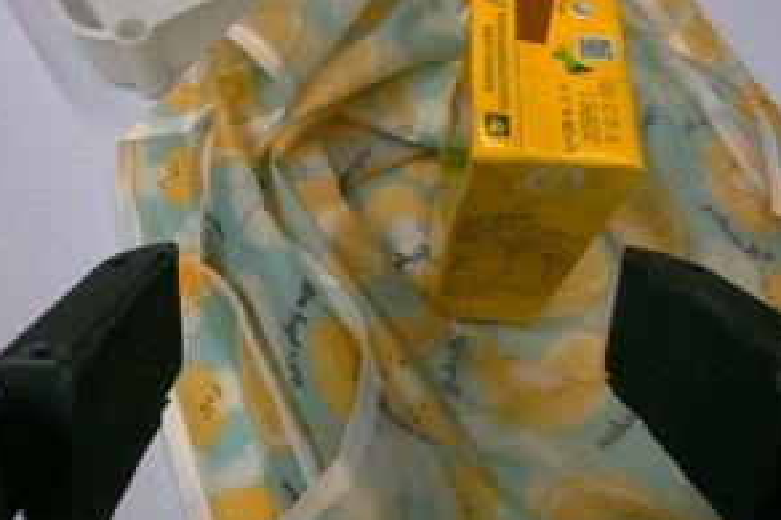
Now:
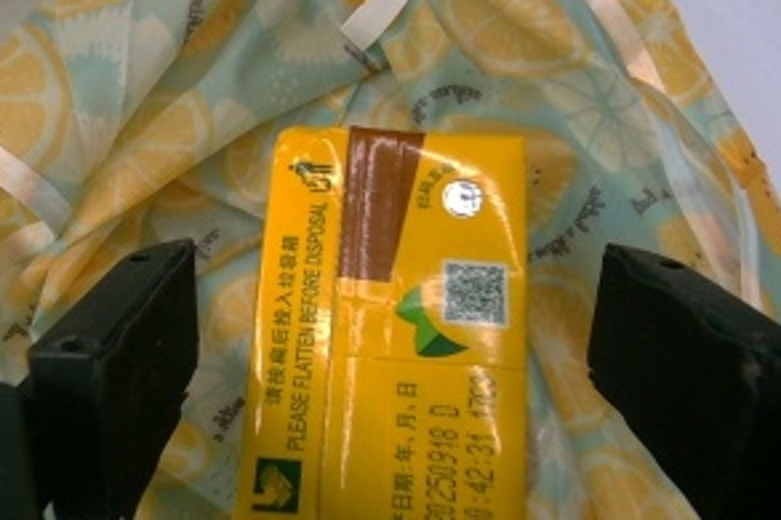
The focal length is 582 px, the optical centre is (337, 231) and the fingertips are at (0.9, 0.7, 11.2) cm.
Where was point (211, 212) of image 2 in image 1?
[364, 138]
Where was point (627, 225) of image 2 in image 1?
[679, 139]
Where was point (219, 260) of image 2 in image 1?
[369, 172]
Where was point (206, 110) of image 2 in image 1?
[380, 47]
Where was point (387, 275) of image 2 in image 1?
[545, 41]
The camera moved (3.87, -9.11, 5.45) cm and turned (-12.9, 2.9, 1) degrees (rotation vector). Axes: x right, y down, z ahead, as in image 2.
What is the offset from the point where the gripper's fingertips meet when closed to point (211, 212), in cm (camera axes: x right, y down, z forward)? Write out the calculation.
Same point in image 1: (364, 138)
Lens distortion: small
Without the rotation = (364, 138) rotated by (12.9, -2.9, -1) degrees = (332, -4)
Disparity in y = -4 - 212 = -216 px
Pixels from centre = -4 - 231 = -235 px
Depth = (focal length × move down - pixels from centre × move ahead) / disparity = (582 × (-9.11) - (-235) × 5.45) / (-216) = (-5302.02 - (-1280.75)) / (-216) = -4021.27 / (-216) = 18.6 cm
Right of the camera = (x - centre x) × depth / focal length = (211 - 337) × 18.6 / 582 = -4.0 cm
Down from the camera = (y - centre y) × depth / focal length = (212 - 231) × 18.6 / 582 = -0.6 cm
From the fingertips = (right, down, depth) - fingertips = (-4.0, -0.6, 18.6) - (0.9, 0.7, 11.2) = (-4.9, -1.3, 7.4) cm
Between the fingers? no
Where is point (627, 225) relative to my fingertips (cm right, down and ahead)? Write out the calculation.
Same point in image 1: (679, 139)
Lens distortion: small
Without the rotation = (679, 139) rotated by (12.9, -2.9, -1) degrees = (658, -4)
Disparity in y = -4 - 225 = -229 px
Pixels from centre = -4 - 231 = -235 px
Depth = (focal length × move down - pixels from centre × move ahead) / disparity = (582 × (-9.11) - (-235) × 5.45) / (-229) = (-5302.02 - (-1280.75)) / (-229) = -4021.27 / (-229) = 17.6 cm
Right of the camera = (x - centre x) × depth / focal length = (627 - 337) × 17.6 / 582 = 8.8 cm
Down from the camera = (y - centre y) × depth / focal length = (225 - 231) × 17.6 / 582 = -0.2 cm
From the fingertips = (right, down, depth) - fingertips = (8.8, -0.2, 17.6) - (0.9, 0.7, 11.2) = (7.9, -0.9, 6.4) cm
Between the fingers? no
